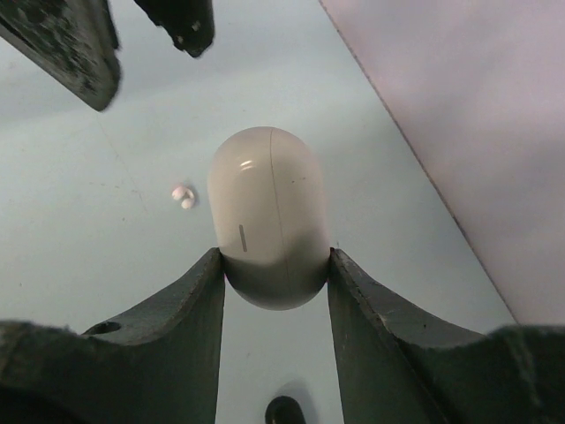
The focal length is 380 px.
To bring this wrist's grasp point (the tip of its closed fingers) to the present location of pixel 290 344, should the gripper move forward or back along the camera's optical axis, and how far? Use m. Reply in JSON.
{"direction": "forward", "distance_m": 0.277}

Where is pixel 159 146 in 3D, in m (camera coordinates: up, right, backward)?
(0.080, -0.150, -0.460)

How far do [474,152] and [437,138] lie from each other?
59mm

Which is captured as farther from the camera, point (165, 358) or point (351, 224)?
point (351, 224)

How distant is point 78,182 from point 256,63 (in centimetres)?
29.6

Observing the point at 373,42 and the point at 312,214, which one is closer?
the point at 312,214

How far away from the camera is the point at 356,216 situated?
20.18 inches

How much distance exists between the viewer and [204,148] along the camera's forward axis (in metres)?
0.48

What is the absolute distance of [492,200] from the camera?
511 millimetres

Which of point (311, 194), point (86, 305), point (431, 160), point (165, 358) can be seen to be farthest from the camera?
point (431, 160)

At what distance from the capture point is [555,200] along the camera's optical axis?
17.53 inches

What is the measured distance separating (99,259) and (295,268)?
334mm

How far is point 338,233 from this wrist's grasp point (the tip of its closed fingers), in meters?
0.35

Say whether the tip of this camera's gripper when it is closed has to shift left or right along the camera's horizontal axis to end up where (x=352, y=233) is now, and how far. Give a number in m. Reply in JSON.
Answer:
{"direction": "right", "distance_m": 0.094}

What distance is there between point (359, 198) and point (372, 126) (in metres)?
0.13

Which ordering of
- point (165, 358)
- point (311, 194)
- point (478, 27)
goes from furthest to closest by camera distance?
point (478, 27), point (311, 194), point (165, 358)

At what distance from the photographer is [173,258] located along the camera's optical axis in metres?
0.42

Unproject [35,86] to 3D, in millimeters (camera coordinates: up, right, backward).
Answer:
(147, -289, -438)

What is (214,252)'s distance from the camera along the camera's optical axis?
0.14 metres

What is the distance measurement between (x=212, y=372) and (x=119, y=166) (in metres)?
0.38

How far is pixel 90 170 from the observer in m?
0.42

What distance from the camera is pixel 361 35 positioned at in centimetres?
60.2

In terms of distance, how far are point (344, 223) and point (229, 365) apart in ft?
0.74

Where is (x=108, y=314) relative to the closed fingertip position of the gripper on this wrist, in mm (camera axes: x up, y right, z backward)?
(-86, -175, -231)

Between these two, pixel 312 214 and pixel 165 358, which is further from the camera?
pixel 312 214

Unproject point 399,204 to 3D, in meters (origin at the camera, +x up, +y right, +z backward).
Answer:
(0.011, 0.166, -0.543)

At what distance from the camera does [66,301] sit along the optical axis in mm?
373
